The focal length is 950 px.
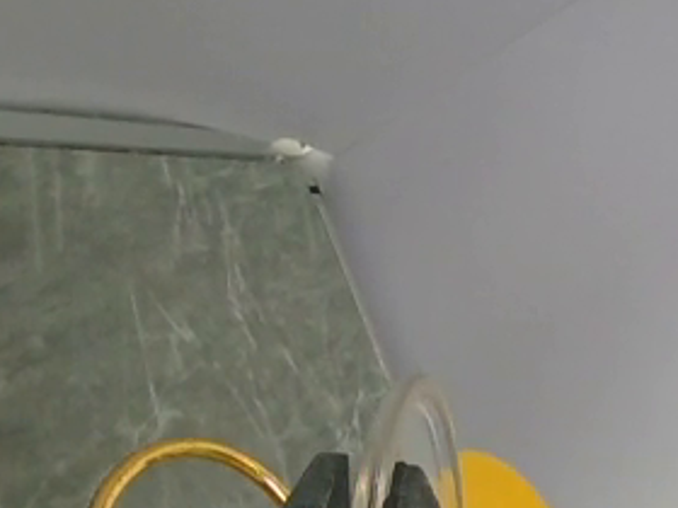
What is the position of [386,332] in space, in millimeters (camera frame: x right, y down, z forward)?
(44, 74, 878)

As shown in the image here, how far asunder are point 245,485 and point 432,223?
315mm

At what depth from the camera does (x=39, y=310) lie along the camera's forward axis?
0.595m

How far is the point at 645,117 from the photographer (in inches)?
29.19

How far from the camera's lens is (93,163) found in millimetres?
684

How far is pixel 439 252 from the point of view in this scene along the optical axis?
0.853 m

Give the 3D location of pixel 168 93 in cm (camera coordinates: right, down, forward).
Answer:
(-12.2, -11.4, 71.4)

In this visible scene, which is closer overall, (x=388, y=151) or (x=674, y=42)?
(x=674, y=42)

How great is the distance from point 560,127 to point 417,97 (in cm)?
14.0

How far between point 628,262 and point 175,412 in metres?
0.375

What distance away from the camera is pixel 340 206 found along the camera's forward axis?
91.3 centimetres

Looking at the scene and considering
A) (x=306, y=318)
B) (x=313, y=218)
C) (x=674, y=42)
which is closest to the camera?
(x=674, y=42)

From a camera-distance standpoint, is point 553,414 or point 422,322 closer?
point 553,414

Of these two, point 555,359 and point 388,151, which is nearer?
point 555,359

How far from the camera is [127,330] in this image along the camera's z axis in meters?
0.640

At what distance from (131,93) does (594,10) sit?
1.190 ft

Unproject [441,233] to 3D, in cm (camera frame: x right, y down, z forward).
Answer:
(9.3, -1.7, 85.0)

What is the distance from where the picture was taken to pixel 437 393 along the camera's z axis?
2.783 feet

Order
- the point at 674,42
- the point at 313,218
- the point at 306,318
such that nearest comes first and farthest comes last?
the point at 674,42 < the point at 306,318 < the point at 313,218

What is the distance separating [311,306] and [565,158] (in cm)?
24.2

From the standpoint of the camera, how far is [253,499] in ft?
2.137

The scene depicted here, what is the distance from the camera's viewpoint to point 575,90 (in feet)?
2.540

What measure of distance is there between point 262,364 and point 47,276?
17.9cm
